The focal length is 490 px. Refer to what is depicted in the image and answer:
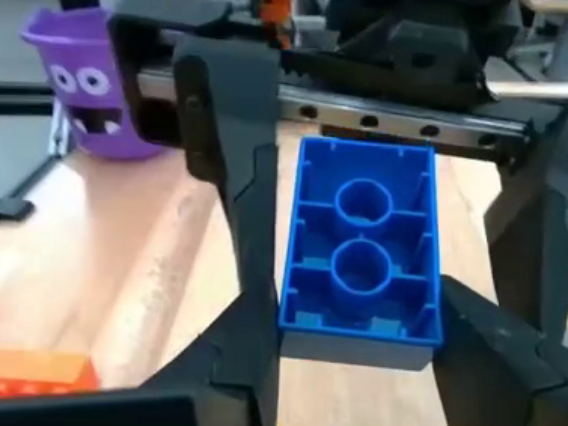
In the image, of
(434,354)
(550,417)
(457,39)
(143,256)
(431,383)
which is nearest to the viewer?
(550,417)

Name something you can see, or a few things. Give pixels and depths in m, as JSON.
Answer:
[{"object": "blue brick", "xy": [360, 249], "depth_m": 0.096}]

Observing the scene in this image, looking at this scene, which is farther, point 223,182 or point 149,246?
point 149,246

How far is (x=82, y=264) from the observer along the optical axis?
1.243ft

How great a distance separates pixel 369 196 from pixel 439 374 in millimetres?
39

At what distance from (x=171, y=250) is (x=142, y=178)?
128mm

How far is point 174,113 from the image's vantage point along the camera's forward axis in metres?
0.17

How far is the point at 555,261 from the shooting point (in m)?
0.12

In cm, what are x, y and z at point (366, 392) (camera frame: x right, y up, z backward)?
(4.7, -10.2, -27.5)

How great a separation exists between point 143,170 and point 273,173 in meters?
0.41

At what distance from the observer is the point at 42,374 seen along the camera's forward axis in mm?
252

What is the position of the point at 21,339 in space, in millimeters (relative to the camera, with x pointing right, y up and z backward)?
(-165, -80, -315)

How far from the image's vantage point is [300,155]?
10.8 cm

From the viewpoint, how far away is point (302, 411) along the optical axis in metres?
0.27

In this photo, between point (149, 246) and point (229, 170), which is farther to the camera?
point (149, 246)

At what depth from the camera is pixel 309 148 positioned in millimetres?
109

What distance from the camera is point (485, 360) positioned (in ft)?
0.24

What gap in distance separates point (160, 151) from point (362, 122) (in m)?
0.41
